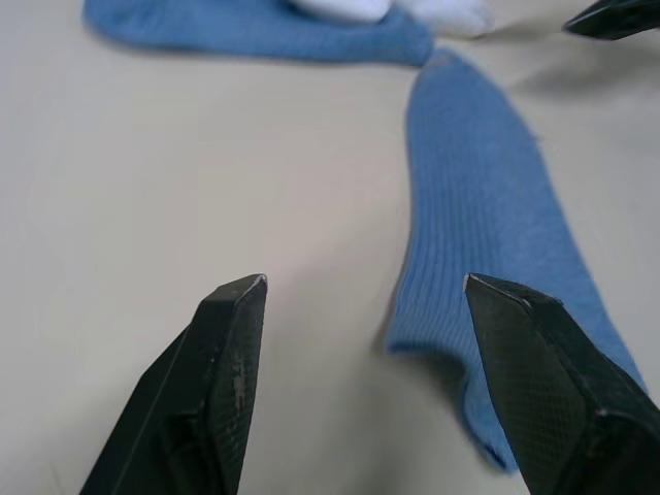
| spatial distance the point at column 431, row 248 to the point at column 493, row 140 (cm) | 8.4 |
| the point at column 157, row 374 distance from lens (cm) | 6.1 |
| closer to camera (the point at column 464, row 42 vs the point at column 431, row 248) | point at column 431, row 248 |
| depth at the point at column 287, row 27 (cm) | 22.4 |
